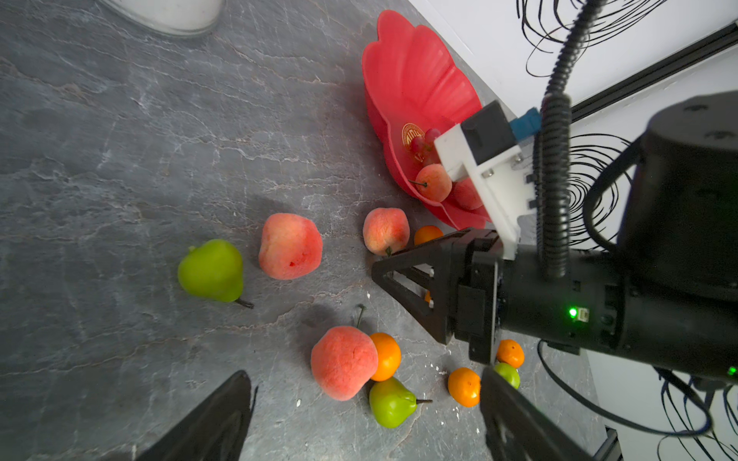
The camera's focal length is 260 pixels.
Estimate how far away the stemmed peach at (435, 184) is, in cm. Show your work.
Real size ~ 4.0 cm
Edge pixels: (421, 169), (447, 196)
Apparent size = sqrt((447 - 421)**2 + (196 - 169)**2) = 37 px
Distance from the camera = focal length * real size / apparent size = 260 * 4.0 / 37 = 28.1 cm
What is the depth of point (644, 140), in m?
0.106
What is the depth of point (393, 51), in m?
0.293
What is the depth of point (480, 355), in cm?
15.2
